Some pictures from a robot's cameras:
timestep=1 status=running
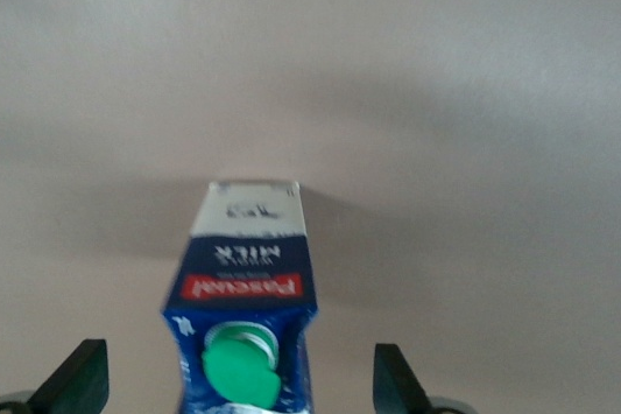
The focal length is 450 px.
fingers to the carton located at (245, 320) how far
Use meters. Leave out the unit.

0.038

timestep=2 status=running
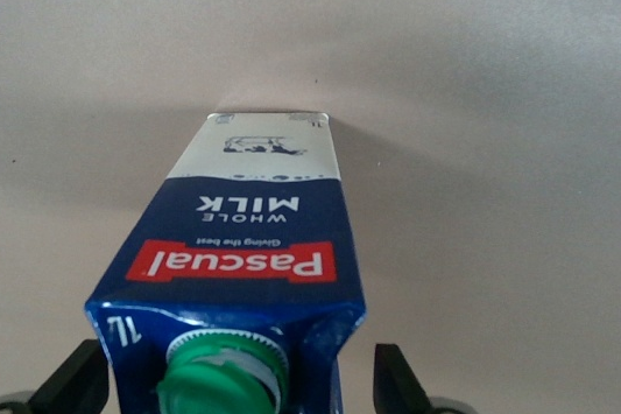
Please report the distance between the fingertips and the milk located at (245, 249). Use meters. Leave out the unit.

0.055

